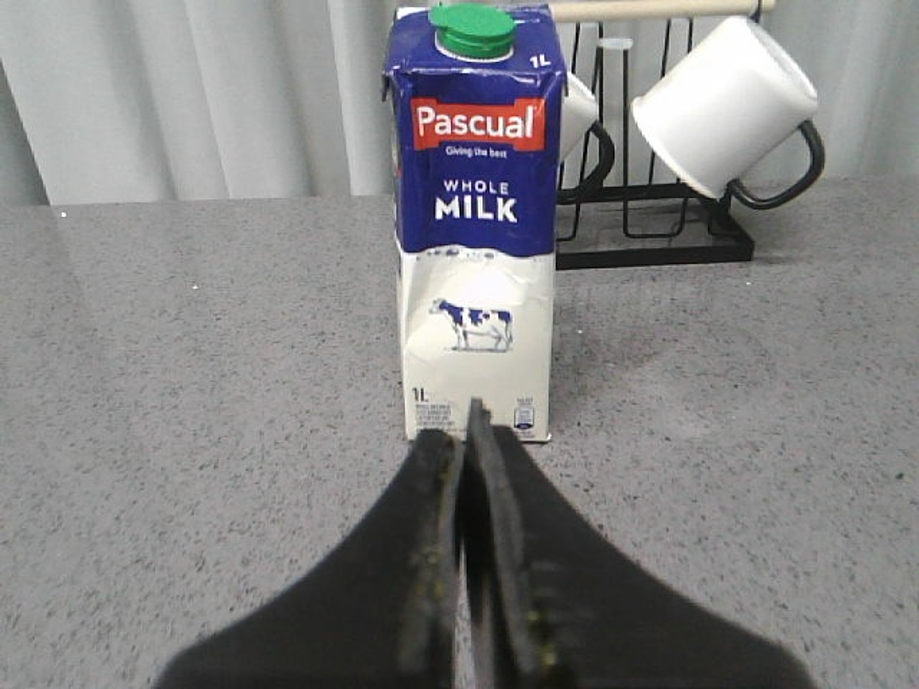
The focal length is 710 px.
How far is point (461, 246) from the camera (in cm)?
31.5
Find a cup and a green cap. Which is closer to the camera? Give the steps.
Cup: pixel (735, 96), depth: about 45.2 cm
Green cap: pixel (474, 29), depth: about 27.9 cm
Depths: 27.9 < 45.2
Closer: green cap
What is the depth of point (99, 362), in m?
0.455
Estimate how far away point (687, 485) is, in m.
0.345
